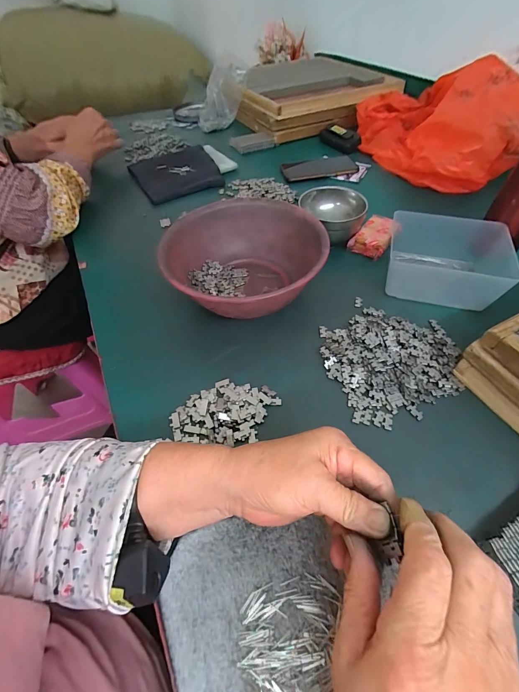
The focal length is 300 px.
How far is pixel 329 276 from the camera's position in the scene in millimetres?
459

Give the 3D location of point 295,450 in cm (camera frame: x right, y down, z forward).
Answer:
(2.6, 7.3, 21.2)

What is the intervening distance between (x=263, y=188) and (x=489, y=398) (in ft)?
1.813

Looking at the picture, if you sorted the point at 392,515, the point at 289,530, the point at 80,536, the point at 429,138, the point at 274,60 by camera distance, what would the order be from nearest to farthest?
the point at 392,515 → the point at 80,536 → the point at 289,530 → the point at 429,138 → the point at 274,60

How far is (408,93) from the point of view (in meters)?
0.793

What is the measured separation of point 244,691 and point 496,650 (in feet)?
0.531

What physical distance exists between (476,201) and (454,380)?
1.427 feet

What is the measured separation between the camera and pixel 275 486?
19.6 centimetres

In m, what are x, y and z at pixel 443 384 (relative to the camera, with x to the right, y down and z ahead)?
(0.209, 0.044, 0.335)

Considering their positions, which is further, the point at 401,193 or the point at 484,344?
the point at 401,193

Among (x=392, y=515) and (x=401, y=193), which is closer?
(x=392, y=515)

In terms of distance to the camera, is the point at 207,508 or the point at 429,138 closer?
the point at 207,508

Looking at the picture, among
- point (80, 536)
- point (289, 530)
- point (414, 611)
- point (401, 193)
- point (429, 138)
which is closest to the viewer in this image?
point (414, 611)

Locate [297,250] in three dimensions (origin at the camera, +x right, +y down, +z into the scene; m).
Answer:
(0.061, -0.148, 0.467)

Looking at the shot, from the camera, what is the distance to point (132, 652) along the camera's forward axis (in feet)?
0.862

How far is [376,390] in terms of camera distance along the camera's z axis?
0.333 m

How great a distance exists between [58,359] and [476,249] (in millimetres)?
859

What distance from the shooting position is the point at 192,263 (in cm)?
44.9

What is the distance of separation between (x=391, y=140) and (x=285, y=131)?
0.262 metres

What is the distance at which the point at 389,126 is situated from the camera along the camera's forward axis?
2.336 ft

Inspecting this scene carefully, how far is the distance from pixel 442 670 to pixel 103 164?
945 millimetres

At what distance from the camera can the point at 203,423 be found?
1.059 feet

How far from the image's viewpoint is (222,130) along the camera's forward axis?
35.23 inches
